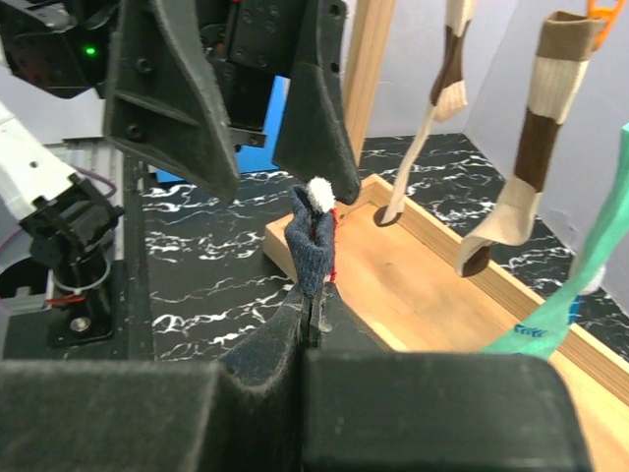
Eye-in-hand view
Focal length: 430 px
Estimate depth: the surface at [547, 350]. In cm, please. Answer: About 47.1 centimeters.
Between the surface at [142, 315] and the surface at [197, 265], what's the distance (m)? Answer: Roughly 0.102 meters.
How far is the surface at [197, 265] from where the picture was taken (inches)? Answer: Maybe 24.2 inches.
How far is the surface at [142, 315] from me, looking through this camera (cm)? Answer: Close to 55.0 centimeters.
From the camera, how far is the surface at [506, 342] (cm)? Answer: The depth is 45.1 centimeters.
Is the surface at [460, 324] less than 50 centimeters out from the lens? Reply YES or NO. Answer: NO
